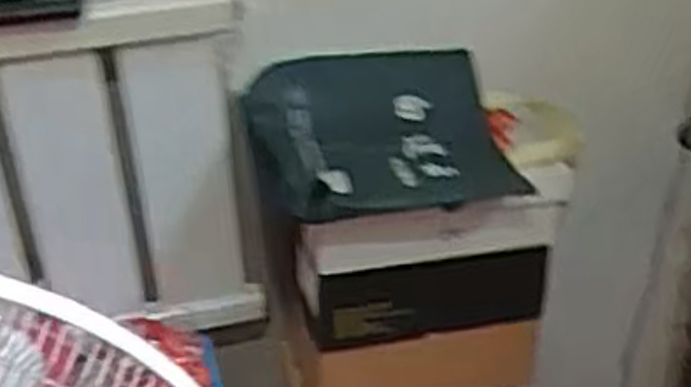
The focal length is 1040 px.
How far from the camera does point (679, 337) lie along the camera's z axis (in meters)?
1.839

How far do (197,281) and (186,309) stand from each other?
0.050 meters

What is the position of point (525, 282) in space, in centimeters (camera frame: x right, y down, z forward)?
(24.5, 12.2, 140.7)

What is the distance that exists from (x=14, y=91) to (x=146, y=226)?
0.249 metres

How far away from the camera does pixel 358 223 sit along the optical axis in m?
1.266

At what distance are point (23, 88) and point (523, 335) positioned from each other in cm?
74.4

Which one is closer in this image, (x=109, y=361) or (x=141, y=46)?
(x=109, y=361)

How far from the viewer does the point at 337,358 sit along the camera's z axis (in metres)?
1.391

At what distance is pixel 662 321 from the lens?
182.3 cm

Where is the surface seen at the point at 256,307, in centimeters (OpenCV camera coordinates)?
(-12.3, 16.1, 146.3)

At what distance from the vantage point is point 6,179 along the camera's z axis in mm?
1330

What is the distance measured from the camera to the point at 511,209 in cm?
132.4

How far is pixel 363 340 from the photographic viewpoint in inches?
55.07

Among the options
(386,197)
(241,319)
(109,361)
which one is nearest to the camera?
(109,361)

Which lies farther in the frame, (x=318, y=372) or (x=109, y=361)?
(x=318, y=372)

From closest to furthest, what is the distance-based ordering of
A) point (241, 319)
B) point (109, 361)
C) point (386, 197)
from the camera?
point (109, 361), point (386, 197), point (241, 319)

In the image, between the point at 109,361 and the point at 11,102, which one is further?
the point at 11,102

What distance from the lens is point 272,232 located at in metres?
1.332

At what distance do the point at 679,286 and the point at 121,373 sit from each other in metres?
1.301

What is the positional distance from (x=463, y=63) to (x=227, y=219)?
39.7 cm

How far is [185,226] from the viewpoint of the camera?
140.7cm

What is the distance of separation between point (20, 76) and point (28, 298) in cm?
63.8

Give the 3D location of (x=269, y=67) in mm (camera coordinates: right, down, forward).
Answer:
(-97, -160, 1365)
